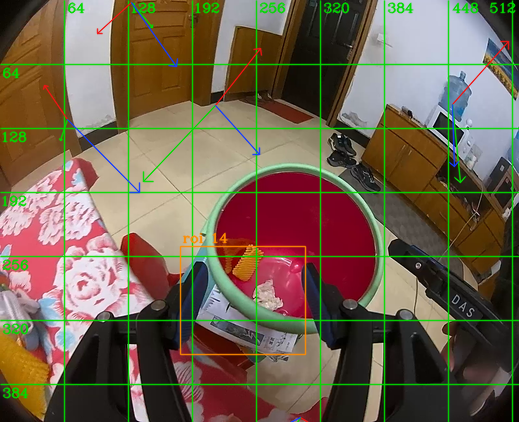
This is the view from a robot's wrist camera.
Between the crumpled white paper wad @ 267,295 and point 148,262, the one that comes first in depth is point 148,262.
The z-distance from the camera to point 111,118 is 43.9 inches.
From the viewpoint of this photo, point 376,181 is 53.4 inches away.
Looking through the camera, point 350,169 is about 54.1 inches away.
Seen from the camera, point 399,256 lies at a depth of 5.5 inches.
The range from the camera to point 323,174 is 11.9 inches.
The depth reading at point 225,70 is 64.3 inches.
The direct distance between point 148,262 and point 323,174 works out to 12.2 inches.
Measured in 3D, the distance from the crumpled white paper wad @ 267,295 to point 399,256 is 11.9 inches.
